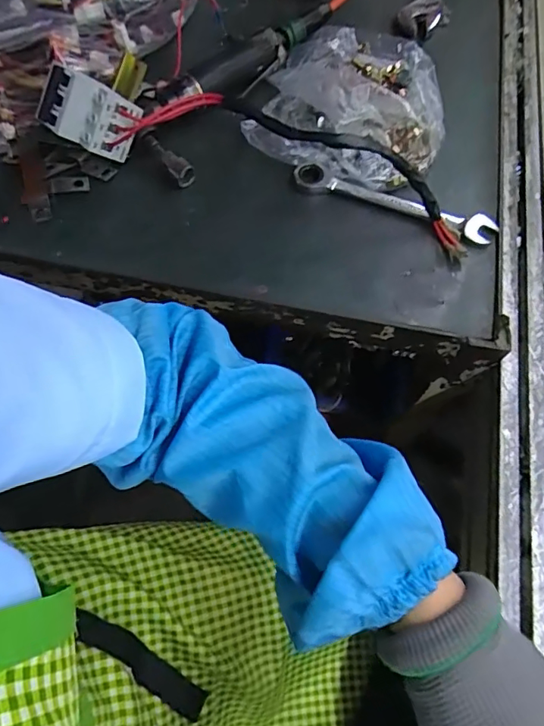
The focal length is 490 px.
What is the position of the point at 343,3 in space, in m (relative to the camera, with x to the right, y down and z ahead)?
(0.083, -0.416, 0.565)

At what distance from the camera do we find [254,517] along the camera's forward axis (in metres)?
0.247

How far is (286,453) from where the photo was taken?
246mm

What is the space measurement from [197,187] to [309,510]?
368mm

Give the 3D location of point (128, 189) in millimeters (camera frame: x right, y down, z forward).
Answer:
(-144, -174, 491)

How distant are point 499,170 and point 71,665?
0.548m

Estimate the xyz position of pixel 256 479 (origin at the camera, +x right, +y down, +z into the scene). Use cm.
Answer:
(-0.8, 5.8, 24.5)

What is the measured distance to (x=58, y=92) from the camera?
1.408ft

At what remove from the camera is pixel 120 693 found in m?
0.357

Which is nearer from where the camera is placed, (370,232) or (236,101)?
(370,232)

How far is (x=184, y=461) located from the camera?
264 millimetres

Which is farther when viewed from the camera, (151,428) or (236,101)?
(236,101)

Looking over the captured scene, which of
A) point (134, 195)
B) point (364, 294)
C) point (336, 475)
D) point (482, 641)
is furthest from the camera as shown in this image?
point (134, 195)

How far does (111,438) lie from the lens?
0.243 meters

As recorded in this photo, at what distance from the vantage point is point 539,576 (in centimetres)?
35.3

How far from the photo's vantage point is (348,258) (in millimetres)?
456

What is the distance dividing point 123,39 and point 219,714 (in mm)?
654

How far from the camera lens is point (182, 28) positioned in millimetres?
568

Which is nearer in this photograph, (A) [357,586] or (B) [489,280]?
(A) [357,586]

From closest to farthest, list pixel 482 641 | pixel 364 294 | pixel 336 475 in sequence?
pixel 482 641
pixel 336 475
pixel 364 294

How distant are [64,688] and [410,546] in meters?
0.171

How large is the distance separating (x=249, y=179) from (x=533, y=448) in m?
0.359

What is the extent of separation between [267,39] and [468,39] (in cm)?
25.0
